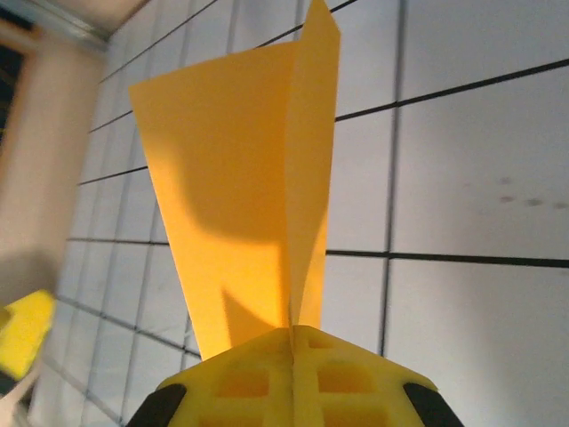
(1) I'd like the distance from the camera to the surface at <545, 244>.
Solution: 6.5 in
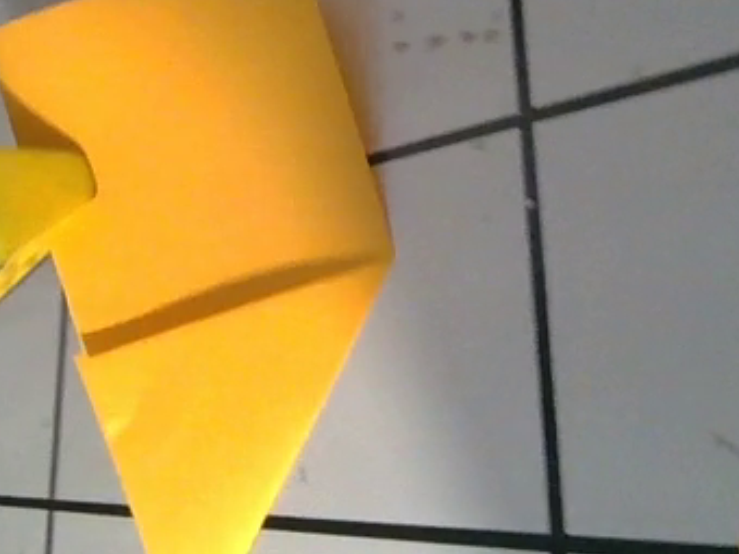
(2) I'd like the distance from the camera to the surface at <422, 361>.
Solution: 8.9 in
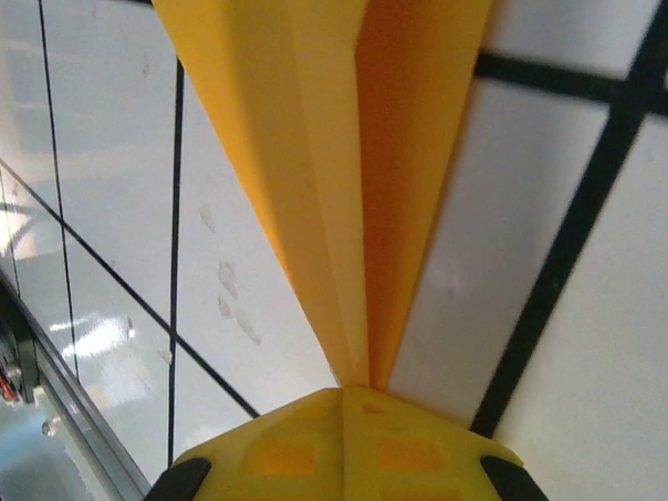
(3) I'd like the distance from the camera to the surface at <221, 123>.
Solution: 3.8 in
